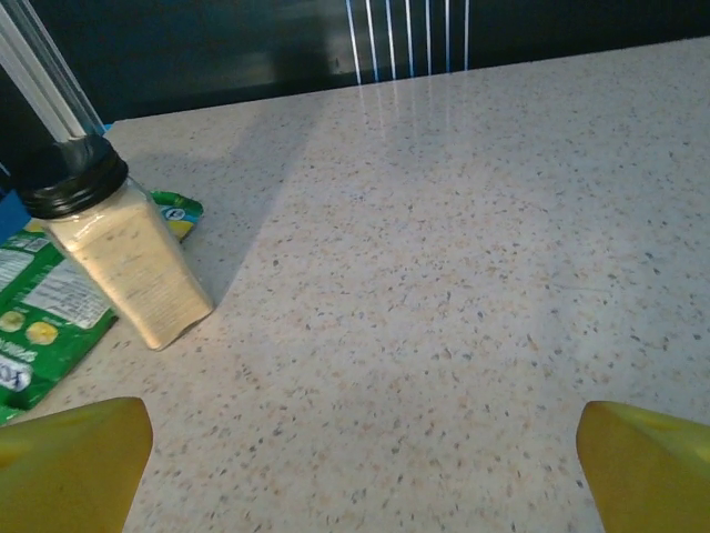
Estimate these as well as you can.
The breadth of the jar is about 0.041 meters.
Comparing the green packet at (56, 315) with the lid, the nearer to the camera is the lid.
The length of the jar is about 0.107 meters.
